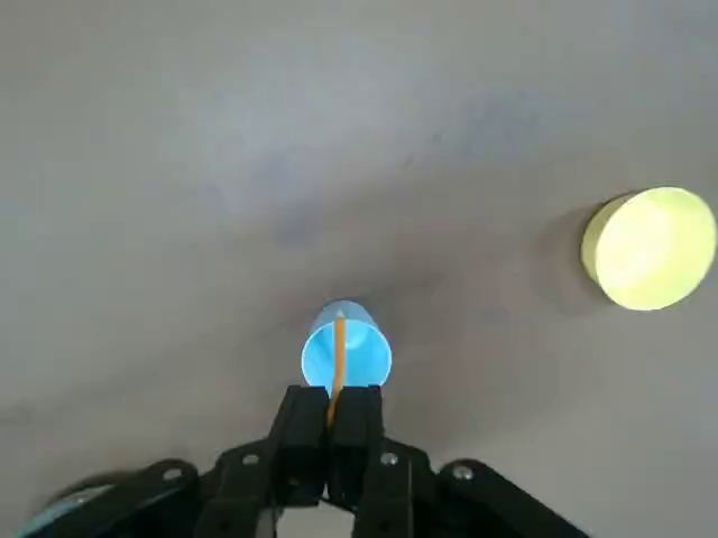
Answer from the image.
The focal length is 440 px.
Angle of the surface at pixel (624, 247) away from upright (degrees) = 89
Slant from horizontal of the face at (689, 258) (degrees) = 69
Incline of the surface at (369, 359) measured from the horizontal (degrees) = 82
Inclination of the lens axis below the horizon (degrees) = 76
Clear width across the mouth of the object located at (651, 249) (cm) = 11.1
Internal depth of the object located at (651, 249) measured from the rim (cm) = 4.3
